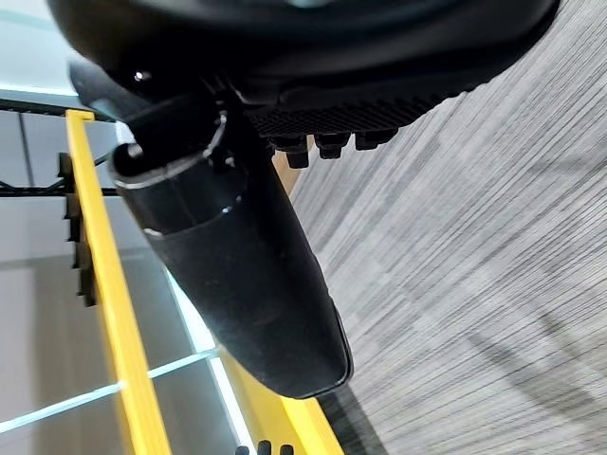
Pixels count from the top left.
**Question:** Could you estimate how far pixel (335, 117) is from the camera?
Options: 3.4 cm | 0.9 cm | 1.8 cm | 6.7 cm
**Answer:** 6.7 cm

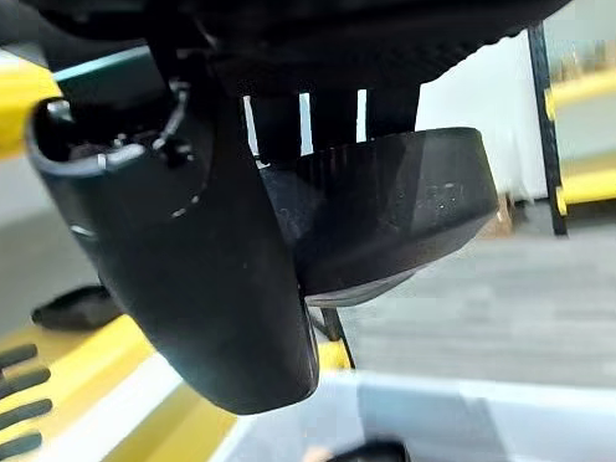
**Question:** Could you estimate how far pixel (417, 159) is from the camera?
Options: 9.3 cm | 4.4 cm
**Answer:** 9.3 cm

